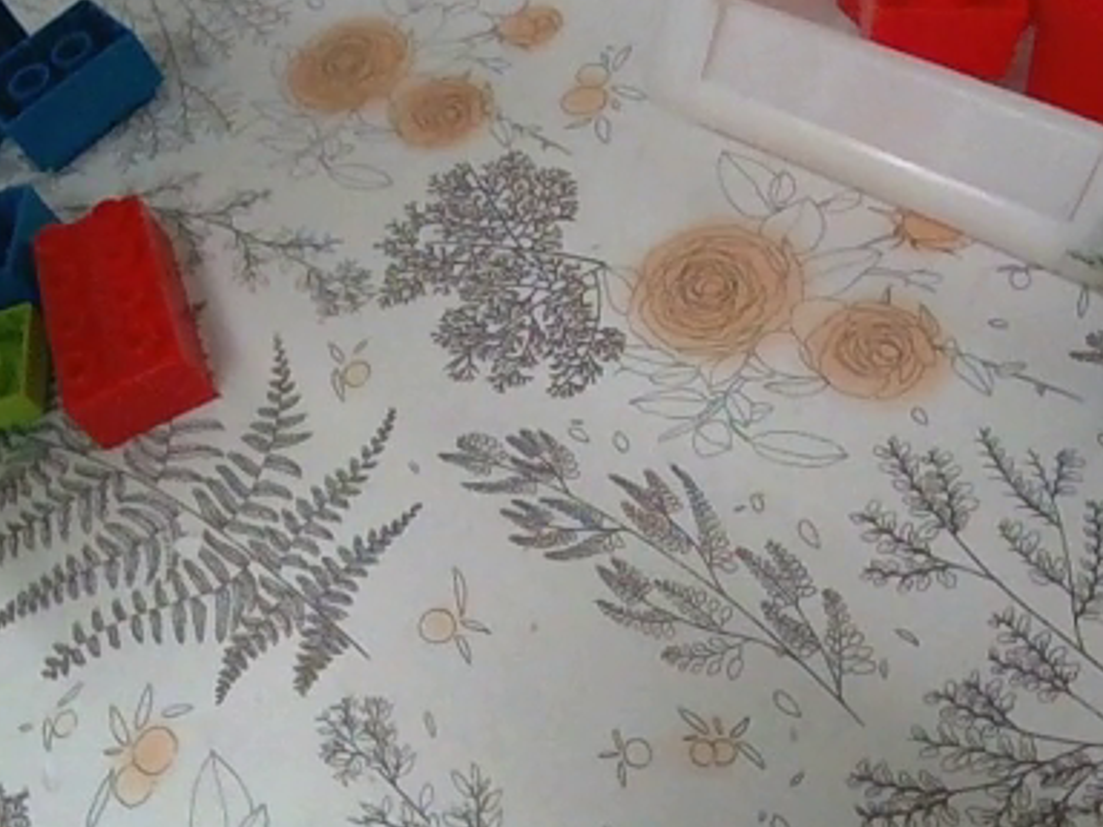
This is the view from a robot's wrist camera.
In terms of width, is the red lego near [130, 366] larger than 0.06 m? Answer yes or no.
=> No.
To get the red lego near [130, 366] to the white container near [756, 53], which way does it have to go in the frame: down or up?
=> Up.
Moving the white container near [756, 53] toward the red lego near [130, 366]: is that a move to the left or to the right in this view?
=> Left.
